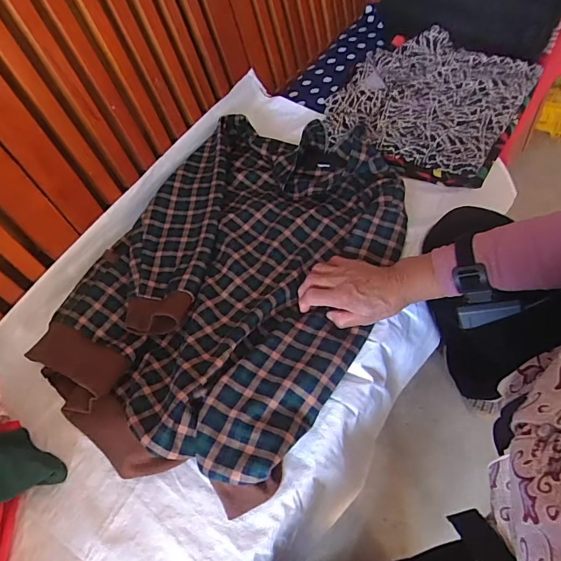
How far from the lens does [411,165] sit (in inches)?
27.85

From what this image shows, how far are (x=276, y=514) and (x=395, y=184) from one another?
0.49 m

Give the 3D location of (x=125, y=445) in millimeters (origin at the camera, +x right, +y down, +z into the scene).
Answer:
(-179, 190, 479)

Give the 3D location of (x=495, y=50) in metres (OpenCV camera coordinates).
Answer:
(0.420, -0.448, 0.808)

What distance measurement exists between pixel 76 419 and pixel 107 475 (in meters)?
0.09

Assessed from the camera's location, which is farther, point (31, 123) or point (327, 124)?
point (327, 124)

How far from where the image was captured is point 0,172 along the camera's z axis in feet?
1.82

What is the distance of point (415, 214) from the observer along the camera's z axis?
647 millimetres

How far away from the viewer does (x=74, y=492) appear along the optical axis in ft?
1.61

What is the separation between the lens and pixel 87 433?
0.52m

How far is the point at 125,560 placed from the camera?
437mm

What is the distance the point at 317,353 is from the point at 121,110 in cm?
49.6

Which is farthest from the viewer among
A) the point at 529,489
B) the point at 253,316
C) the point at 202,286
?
the point at 202,286

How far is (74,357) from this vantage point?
0.57m

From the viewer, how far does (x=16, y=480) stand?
469 mm

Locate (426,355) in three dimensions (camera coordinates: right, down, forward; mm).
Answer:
(213, 109, 603)

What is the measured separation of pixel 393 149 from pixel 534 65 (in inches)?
12.85

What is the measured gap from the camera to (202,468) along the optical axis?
0.44 metres

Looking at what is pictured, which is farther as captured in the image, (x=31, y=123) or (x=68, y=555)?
(x=31, y=123)

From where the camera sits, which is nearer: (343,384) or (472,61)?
(343,384)

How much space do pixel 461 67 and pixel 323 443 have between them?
2.427 ft

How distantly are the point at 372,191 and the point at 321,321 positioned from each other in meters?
0.24

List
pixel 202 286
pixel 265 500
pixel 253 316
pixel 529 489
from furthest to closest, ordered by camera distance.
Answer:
pixel 202 286
pixel 253 316
pixel 265 500
pixel 529 489
